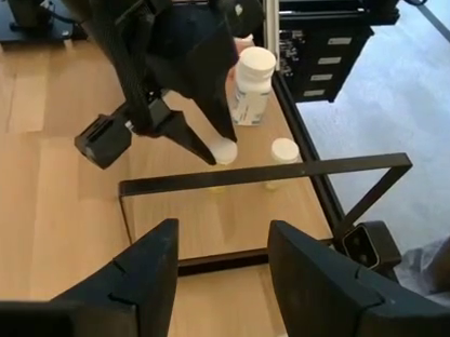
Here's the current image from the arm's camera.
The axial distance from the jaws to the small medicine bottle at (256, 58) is 29cm.
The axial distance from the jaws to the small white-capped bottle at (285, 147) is 23cm.
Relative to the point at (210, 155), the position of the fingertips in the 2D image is lower.
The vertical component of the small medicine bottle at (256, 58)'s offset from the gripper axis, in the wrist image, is 5cm up.
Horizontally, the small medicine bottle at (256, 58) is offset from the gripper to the right.
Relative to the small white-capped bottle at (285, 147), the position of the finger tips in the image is lower.
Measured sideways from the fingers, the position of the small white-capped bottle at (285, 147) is 8cm right.
